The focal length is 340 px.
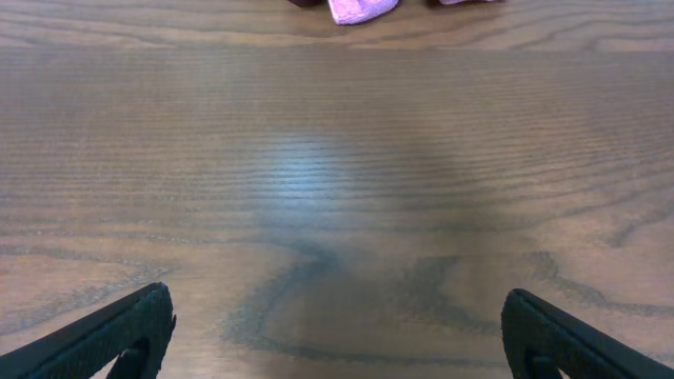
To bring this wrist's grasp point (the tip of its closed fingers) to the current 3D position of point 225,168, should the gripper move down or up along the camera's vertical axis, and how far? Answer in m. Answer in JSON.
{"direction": "up", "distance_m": 0.047}

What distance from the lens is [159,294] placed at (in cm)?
9.2

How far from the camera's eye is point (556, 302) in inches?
7.41

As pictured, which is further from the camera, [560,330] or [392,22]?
[392,22]

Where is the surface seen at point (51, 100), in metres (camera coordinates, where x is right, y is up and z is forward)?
(-0.198, 0.061, 0.237)

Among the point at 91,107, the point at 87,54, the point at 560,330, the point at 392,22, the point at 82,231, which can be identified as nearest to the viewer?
the point at 560,330

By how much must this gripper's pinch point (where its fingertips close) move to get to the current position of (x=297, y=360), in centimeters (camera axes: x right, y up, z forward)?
(-1.8, -5.0, 7.2)

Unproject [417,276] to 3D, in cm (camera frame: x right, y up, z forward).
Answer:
(4.7, -4.9, 19.1)

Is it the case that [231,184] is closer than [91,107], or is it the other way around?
[231,184]

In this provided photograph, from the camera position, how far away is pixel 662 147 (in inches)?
9.77

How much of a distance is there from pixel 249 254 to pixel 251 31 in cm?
19.4

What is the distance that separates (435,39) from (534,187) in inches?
5.99

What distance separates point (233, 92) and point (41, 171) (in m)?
0.129

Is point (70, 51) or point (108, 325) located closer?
point (108, 325)

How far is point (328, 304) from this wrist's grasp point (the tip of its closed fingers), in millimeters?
90

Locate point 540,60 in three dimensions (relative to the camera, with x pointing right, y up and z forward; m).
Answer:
(0.176, 0.108, 0.288)

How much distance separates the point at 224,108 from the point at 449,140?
160 mm

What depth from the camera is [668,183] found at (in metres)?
0.232

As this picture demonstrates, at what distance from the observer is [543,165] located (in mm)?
234

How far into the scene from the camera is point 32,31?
0.270 metres

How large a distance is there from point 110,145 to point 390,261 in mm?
193

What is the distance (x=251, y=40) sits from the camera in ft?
0.915

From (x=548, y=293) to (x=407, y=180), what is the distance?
0.102 m

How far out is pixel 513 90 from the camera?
26.8 centimetres

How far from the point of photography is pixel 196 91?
24.8 centimetres

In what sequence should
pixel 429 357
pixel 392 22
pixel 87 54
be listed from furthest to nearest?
1. pixel 392 22
2. pixel 87 54
3. pixel 429 357

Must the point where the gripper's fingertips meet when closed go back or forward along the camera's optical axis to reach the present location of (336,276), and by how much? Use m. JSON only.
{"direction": "forward", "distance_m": 0.094}
